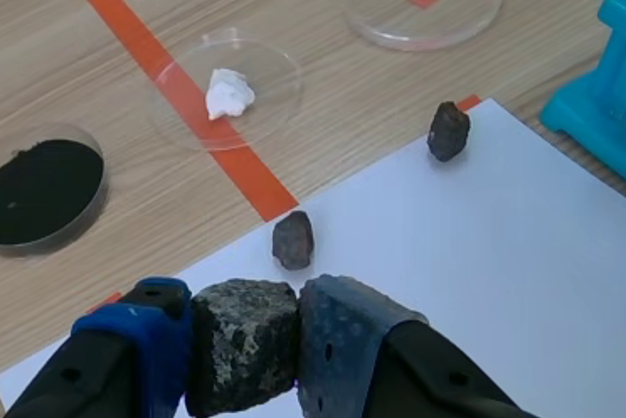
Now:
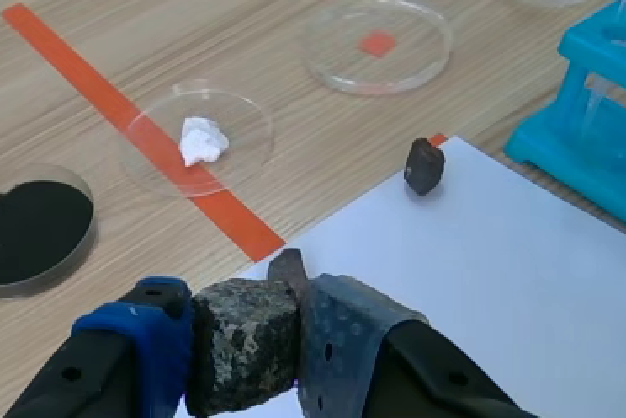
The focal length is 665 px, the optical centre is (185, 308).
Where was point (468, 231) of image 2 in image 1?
[485, 202]
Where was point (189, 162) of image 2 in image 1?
[213, 116]
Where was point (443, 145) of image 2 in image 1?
[473, 109]
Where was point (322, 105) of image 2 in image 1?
[356, 59]
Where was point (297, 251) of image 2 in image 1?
[304, 216]
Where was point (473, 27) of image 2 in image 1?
out of view
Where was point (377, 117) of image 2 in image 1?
[411, 74]
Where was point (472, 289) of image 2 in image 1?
[478, 262]
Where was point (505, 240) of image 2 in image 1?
[522, 213]
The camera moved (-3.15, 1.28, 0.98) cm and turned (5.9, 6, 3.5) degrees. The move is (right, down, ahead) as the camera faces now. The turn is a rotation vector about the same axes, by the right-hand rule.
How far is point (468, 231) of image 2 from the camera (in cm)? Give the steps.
In image 1: (485, 202)
Lens distortion: small
Without the rotation = (485, 202) rotated by (-5.9, -6, -3.5) degrees = (397, 259)
Shift in x = 397 − 468 = -71 px
Pixels from centre = 397 − 185 = 212 px
Depth = (focal length × move right − pixels from centre × move ahead) / shift = (665 × (-3.15) − 212 × 0.98) / (-71) = (-2094.75 − 207.76) / (-71) = -2302.51 / (-71) = 32.4 cm
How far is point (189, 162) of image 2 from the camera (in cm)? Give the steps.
In image 1: (213, 116)
Lens distortion: small
Without the rotation = (213, 116) rotated by (-5.9, -6, -3.5) degrees = (134, 189)
Shift in x = 134 − 189 = -55 px
Pixels from centre = 134 − 185 = -51 px
Depth = (focal length × move right − pixels from centre × move ahead) / shift = (665 × (-3.15) − (-51) × 0.98) / (-55) = (-2094.75 − (-49.98)) / (-55) = -2044.77 / (-55) = 37.2 cm
